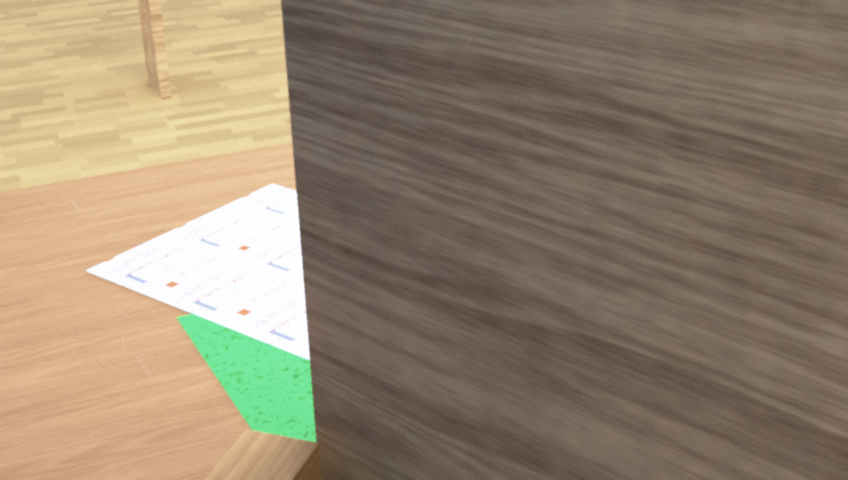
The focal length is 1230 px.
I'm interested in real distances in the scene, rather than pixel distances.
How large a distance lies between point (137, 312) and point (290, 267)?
0.409 feet

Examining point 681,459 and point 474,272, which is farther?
point 474,272

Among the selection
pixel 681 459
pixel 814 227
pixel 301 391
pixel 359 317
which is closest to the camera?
pixel 814 227

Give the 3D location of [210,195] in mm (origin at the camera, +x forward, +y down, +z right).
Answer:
(1098, -40, -190)

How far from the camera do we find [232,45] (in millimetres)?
4130

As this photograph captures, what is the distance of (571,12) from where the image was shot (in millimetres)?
466

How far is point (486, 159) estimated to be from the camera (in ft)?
1.72

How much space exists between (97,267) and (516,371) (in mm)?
514

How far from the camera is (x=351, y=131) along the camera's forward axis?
580 mm

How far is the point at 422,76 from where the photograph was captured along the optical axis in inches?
21.01

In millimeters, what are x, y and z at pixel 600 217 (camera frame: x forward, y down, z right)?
(489, -9, 70)

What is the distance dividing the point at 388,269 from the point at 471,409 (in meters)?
0.08

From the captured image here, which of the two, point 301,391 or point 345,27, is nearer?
point 345,27

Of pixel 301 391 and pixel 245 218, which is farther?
pixel 245 218

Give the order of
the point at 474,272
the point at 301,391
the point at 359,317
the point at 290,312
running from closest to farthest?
the point at 474,272
the point at 359,317
the point at 301,391
the point at 290,312

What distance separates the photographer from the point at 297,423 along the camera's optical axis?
2.510 feet

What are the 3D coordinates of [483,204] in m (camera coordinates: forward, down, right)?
(0.534, -0.015, 0.026)

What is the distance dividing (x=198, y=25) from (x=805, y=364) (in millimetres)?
4116

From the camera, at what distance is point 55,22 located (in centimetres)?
446.2

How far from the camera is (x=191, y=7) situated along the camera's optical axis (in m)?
4.60

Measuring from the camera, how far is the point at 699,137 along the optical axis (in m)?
0.44

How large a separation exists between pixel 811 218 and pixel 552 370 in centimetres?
15.3

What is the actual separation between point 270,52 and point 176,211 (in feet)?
10.00
